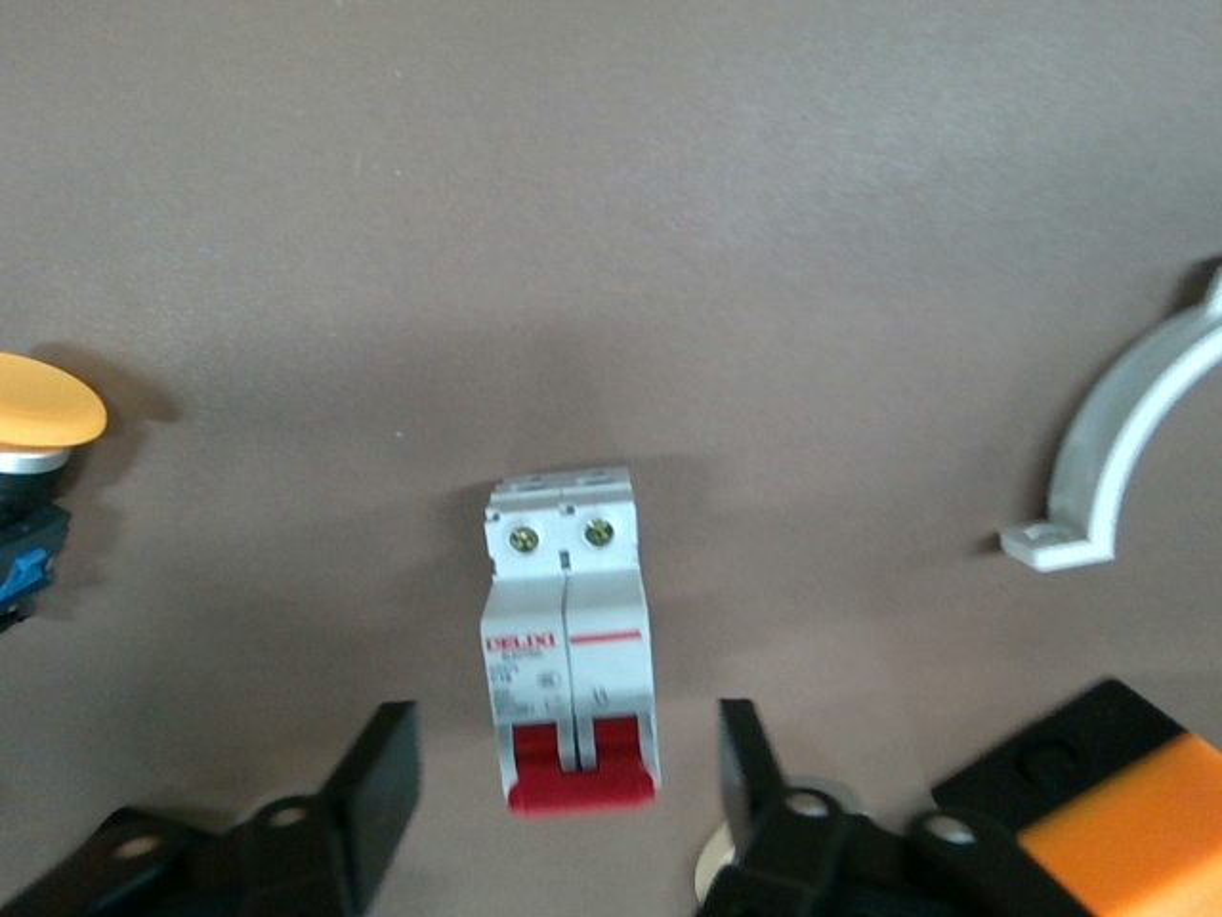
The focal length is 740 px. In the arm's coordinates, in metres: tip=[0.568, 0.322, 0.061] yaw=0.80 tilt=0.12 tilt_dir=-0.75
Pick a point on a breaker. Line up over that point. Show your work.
Breaker: at (566, 637)
Going straight down, the gripper lands at: (566, 730)
Error right in the image ~ 0.000 m
Error up in the image ~ 0.024 m
Image right, in the arm's axes = (cos(yaw), sin(yaw)) = (cos(0.80), sin(0.80)) = (0.697, 0.717)
Image up, in the arm's axes = (-sin(yaw), cos(yaw)) = (-0.717, 0.697)
Move = error right * image right + error up * image up = 0.000 * (0.697, 0.717) + 0.024 * (-0.717, 0.697) = (-0.017, 0.017) m
Goal = tip + move = (0.568, 0.322) + (-0.017, 0.017) = (0.551, 0.339) m
Distance to move = sqrt((-0.017)**2 + 0.017**2) = 0.024 m
Lined up before moving (within 0.02 m)? 0.024 >= 0.02, so no
